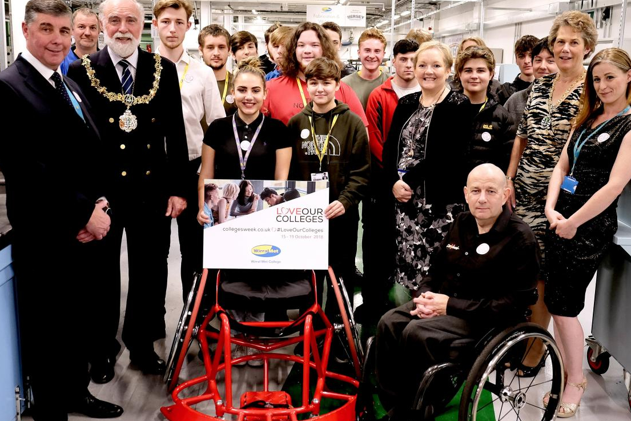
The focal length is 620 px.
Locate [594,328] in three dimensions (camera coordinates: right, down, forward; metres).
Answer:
(1.41, 0.60, 3.11)

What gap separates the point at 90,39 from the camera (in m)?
3.66

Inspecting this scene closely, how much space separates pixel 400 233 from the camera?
323cm

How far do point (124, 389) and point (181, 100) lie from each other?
4.65 ft

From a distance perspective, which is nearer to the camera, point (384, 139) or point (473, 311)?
point (473, 311)

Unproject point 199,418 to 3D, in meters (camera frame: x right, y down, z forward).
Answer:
(-0.46, 0.82, 2.42)

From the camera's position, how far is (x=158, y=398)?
9.23 feet

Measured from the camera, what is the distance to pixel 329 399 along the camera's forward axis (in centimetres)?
285

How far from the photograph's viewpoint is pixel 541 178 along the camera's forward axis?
2.93 m

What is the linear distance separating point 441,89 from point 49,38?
174 cm

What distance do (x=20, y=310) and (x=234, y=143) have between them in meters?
1.19

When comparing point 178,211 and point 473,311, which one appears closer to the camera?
point 473,311

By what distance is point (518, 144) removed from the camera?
3.16 metres

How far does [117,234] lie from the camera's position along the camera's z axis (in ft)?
8.99

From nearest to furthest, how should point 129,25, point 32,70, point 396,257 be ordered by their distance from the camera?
point 32,70 < point 129,25 < point 396,257

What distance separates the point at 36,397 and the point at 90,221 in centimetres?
70

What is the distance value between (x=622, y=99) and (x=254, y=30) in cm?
2953

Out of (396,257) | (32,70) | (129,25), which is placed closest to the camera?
(32,70)

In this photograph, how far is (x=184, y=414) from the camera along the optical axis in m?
2.46

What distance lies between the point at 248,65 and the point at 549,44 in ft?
4.76

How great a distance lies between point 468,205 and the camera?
2617 millimetres

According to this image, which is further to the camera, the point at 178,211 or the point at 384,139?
the point at 384,139

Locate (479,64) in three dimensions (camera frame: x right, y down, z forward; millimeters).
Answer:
(812, -718, 3054)
